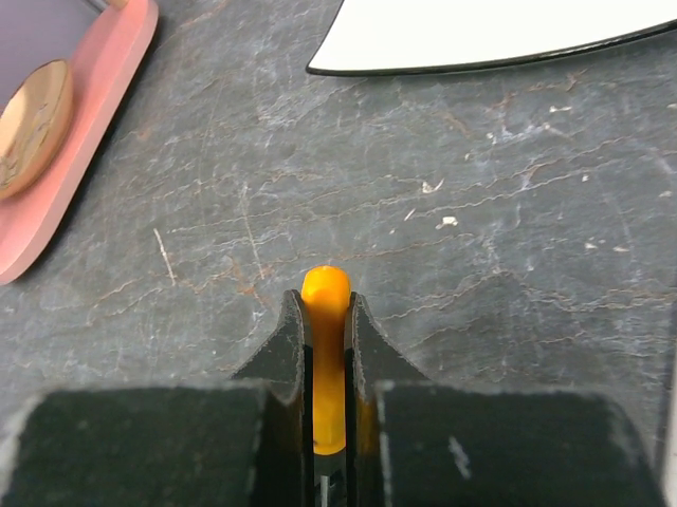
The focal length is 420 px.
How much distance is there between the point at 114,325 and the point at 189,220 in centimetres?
10.6

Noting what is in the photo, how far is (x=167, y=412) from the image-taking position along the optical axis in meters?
0.033

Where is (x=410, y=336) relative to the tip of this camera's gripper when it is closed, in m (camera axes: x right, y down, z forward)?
(0.038, 0.022, 0.052)

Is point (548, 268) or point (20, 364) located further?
point (20, 364)

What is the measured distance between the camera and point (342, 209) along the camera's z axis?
252mm

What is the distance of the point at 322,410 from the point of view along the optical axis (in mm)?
140

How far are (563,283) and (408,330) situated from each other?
0.235 feet

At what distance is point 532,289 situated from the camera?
18.0 centimetres

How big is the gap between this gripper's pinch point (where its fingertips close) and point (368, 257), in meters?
0.085

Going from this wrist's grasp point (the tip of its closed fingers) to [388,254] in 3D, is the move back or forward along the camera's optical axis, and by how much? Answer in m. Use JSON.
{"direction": "forward", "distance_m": 0.075}

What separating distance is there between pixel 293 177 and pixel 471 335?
16.0cm

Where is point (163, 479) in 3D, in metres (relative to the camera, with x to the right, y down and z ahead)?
(-0.013, 0.016, 0.030)

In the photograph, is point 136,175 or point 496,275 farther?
point 136,175

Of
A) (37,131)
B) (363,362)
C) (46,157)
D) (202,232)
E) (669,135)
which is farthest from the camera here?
(37,131)

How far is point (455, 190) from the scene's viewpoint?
21.7cm

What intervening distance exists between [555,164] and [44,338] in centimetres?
44.1

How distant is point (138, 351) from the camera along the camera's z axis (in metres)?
0.306

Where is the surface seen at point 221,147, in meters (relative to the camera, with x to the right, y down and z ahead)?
(-0.095, -0.089, 0.342)

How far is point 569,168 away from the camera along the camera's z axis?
0.623ft

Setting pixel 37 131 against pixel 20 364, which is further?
pixel 37 131

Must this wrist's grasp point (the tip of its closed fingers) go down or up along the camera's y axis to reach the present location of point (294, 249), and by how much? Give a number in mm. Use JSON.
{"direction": "up", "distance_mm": 21}

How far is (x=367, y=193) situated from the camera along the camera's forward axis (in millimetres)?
246

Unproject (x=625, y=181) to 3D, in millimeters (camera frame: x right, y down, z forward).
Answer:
(124, -31, 176)

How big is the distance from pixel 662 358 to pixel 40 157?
1.782 ft

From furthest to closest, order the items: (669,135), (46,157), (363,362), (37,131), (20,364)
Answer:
(37,131) > (46,157) > (20,364) > (669,135) > (363,362)

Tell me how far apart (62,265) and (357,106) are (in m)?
0.343

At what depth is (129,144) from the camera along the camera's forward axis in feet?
1.424
